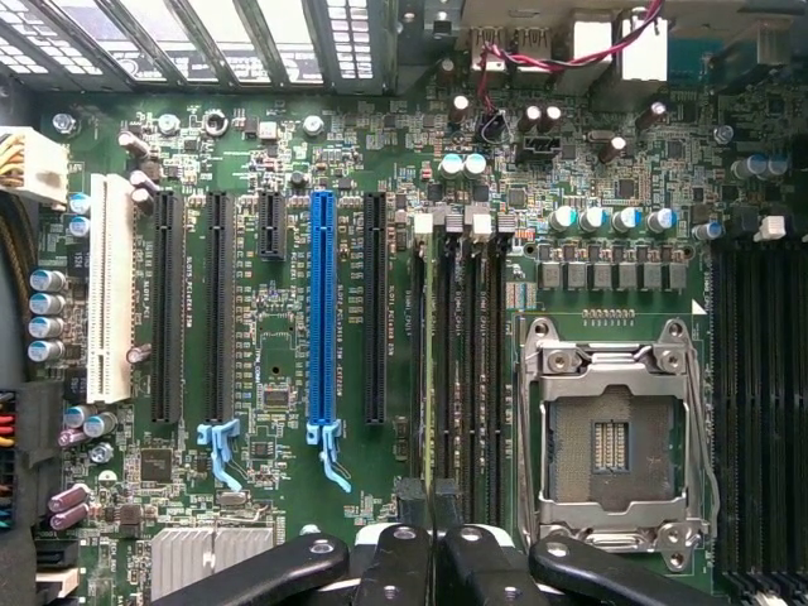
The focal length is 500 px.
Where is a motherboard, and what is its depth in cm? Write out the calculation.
Position in the image: (309, 303)
Opposite edges: (30, 347), (731, 334)
Size in pixels = √((731 - 30)² + (347 - 334)²) = 701 px
Real size ≈ 28.2 cm
Distance from the camera = focal length · real size / size in pixels = 500 · 28.2 / 701 = 20.1 cm
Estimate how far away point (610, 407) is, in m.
0.202
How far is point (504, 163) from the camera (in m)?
0.207
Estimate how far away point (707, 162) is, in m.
0.209
